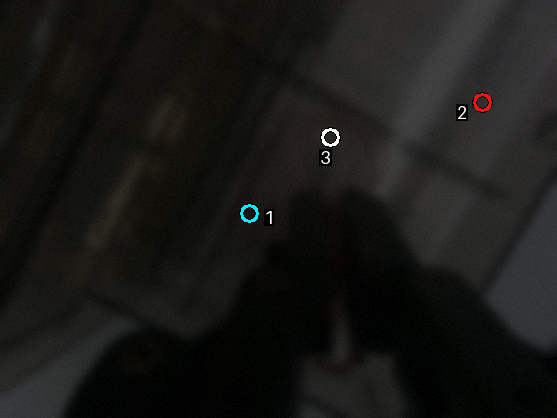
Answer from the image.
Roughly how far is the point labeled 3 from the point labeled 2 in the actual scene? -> Straight line: 2.4 in.
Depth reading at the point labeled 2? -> Depth: 5.6 in.
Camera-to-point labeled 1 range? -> About 6.1 in from the camera.
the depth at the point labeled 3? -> 5.7 in, roughly.
